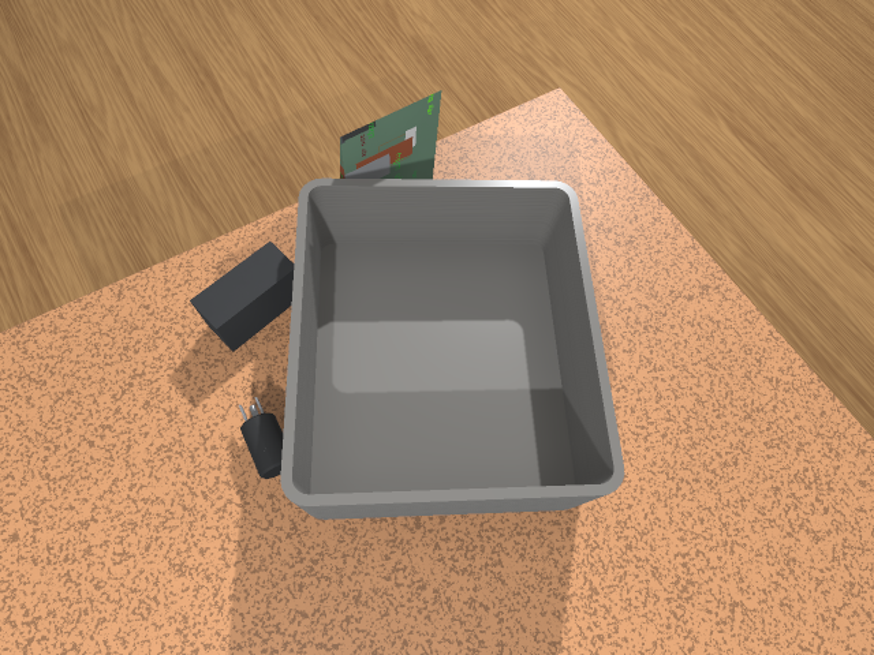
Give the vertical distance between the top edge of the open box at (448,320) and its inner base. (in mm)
about 83 millimetres
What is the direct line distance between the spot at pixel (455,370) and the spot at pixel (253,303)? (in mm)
about 168 millimetres
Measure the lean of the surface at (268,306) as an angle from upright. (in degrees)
about 0°
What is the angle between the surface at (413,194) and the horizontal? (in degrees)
about 90°
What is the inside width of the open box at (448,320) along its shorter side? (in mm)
about 201 millimetres
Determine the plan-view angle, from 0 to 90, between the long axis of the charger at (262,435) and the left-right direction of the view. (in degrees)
about 62°
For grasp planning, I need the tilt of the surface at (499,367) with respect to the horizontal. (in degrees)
about 0°
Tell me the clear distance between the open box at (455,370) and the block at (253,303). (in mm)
about 5 millimetres
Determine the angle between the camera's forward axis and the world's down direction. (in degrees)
about 24°
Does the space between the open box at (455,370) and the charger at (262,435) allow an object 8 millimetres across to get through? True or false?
false
